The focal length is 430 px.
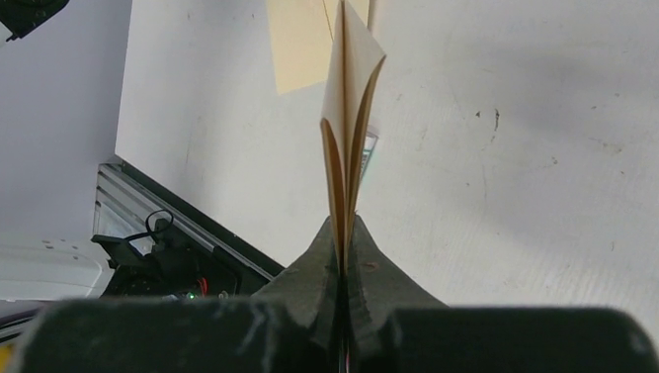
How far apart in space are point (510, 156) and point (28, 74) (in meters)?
0.691

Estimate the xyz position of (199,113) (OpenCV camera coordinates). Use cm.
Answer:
(-18.0, -10.2, 59.5)

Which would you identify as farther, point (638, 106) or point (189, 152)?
point (189, 152)

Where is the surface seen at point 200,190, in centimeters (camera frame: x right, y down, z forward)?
(-18.1, 0.5, 60.8)

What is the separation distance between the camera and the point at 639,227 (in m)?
0.289

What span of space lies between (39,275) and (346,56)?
0.462m

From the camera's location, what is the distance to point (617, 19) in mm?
285

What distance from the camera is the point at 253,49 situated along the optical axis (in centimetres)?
51.6

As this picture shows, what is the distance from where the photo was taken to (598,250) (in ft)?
1.006

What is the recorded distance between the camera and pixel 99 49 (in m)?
0.708

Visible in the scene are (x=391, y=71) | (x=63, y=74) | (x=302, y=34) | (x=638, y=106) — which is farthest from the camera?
(x=63, y=74)

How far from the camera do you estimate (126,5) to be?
0.708 meters

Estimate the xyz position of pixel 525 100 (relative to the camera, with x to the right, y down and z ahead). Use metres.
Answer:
(0.155, -0.068, 0.328)

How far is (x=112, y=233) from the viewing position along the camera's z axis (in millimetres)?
776

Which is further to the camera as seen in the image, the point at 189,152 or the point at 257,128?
the point at 189,152

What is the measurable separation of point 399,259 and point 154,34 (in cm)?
50.8

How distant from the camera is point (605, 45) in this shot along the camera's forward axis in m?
0.291

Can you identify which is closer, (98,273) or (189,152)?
(98,273)

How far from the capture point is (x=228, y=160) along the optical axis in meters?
0.562

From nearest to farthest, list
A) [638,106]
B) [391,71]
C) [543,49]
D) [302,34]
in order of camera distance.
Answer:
[638,106] → [543,49] → [391,71] → [302,34]

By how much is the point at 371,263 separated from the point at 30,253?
463 mm

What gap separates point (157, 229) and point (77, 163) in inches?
8.69

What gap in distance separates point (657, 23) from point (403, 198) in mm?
234
